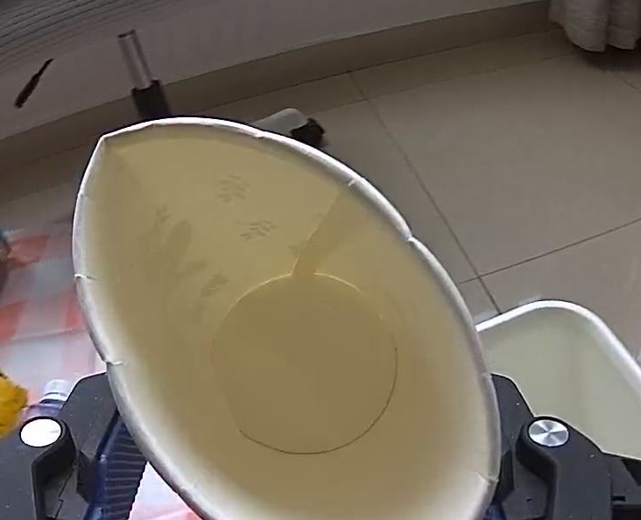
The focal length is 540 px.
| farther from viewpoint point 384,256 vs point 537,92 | Point 537,92. |
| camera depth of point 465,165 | 94.4 cm. |
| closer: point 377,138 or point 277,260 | Point 277,260. |
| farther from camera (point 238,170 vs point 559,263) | Point 559,263. |
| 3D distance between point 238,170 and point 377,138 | 99.9 cm. |
